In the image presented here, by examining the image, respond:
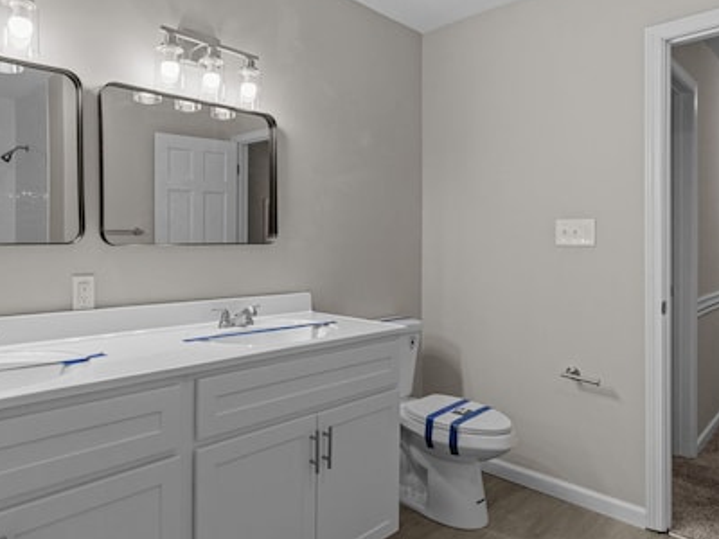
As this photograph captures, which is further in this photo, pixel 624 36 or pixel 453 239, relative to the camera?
pixel 453 239

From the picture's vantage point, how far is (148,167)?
1831mm

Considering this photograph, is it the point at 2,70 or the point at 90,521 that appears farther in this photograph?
the point at 2,70

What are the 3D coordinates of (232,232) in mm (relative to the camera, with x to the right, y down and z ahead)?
(-504, -147, 2102)

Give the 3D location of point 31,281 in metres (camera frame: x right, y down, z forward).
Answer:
(-1.00, 0.04, 1.57)

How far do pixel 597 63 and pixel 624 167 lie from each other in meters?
0.48

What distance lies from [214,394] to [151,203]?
77 centimetres

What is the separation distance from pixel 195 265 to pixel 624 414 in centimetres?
192

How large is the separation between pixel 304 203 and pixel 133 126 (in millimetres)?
844

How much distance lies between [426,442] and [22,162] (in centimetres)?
181

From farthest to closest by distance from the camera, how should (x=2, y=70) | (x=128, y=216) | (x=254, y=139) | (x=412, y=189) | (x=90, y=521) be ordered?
(x=412, y=189), (x=254, y=139), (x=128, y=216), (x=2, y=70), (x=90, y=521)

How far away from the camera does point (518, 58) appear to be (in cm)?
271

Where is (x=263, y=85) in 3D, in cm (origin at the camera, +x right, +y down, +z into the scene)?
(-40, -77, 221)

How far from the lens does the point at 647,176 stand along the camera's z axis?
2346 millimetres

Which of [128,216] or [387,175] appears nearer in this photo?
[128,216]

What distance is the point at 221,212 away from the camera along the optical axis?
2064mm

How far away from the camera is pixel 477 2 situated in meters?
2.72

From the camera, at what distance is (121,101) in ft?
5.69

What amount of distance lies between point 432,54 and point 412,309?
4.67 feet

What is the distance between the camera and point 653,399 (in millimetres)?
2375

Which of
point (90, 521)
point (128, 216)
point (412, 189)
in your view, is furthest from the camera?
point (412, 189)

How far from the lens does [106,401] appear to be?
1209 mm

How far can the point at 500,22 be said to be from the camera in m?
2.76
